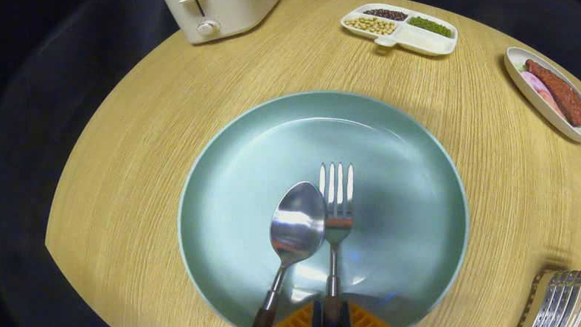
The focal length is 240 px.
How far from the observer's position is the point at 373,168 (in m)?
0.18

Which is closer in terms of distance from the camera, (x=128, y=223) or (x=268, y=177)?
(x=268, y=177)

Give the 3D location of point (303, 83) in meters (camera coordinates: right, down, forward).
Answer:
(0.011, -0.103, 0.258)

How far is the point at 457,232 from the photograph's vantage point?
0.430 ft

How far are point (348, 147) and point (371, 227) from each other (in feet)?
0.26

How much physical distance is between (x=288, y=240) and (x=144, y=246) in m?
0.16

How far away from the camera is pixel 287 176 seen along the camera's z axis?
0.20 metres

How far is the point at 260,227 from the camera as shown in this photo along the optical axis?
0.18 metres

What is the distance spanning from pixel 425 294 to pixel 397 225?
63mm

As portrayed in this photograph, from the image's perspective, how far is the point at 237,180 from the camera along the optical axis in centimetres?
20.2

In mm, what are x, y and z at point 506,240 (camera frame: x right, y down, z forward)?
(186, 67, 137)

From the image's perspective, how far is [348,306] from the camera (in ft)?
0.38

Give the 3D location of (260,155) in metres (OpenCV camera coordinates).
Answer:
(-0.026, -0.009, 0.209)

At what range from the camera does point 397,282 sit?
13.7 centimetres

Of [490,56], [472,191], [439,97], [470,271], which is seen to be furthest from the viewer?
[490,56]

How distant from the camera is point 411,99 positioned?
224mm

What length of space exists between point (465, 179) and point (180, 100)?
0.34 metres

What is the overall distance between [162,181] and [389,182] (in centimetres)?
22.2

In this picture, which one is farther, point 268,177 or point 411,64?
point 411,64

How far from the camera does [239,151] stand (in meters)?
0.21

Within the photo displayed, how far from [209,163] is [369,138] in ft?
0.44

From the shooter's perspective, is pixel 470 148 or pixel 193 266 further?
pixel 470 148

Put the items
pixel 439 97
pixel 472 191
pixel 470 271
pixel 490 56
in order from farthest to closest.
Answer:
pixel 490 56 > pixel 439 97 > pixel 472 191 > pixel 470 271
